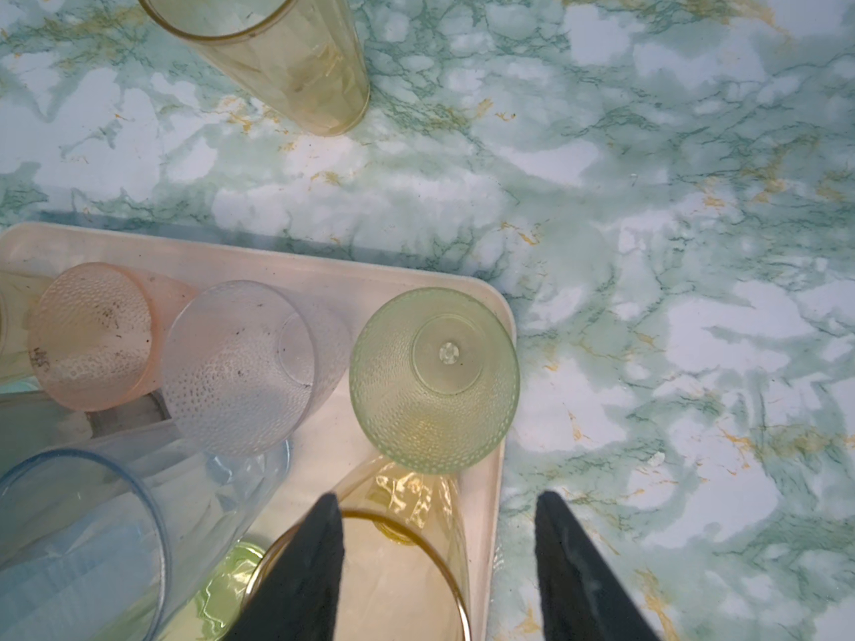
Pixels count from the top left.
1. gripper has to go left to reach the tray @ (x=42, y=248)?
Yep.
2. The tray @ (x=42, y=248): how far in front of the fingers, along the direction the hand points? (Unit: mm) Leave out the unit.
238
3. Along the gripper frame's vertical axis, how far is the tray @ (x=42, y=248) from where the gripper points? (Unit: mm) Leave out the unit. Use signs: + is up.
-53
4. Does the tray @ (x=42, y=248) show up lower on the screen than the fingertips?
Nope.
